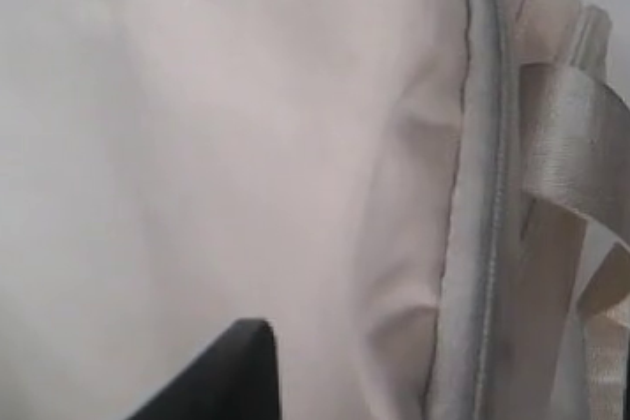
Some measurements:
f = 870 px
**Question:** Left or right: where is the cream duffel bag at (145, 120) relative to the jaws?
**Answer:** Left, no doubt.

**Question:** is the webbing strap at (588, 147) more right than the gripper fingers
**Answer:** Yep.

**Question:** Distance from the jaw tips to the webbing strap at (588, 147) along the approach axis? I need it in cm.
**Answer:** 9.3 cm ahead.

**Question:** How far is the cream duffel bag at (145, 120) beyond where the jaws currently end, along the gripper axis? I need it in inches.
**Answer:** Approx. 3.4 in.

